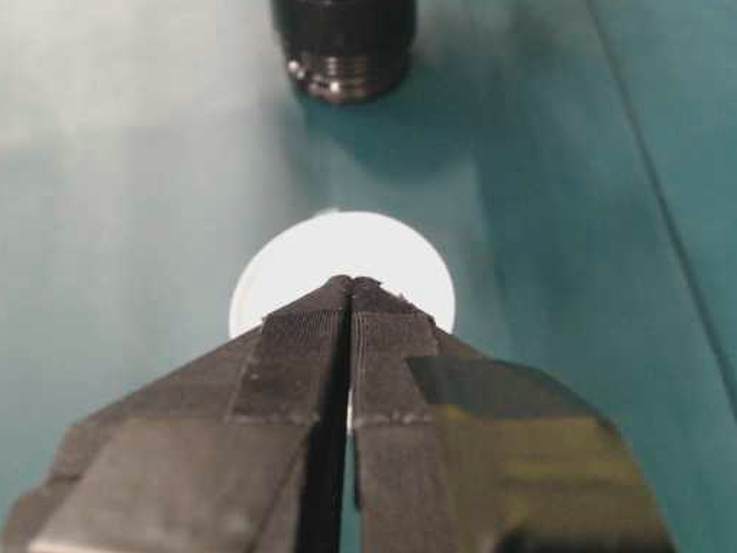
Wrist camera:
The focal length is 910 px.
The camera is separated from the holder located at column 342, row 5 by 39 cm.
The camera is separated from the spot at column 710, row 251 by 40 cm.
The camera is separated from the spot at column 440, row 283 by 32 cm.
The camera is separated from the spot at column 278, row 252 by 34 cm.
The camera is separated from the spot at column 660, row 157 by 43 cm.
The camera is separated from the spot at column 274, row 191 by 44 cm.
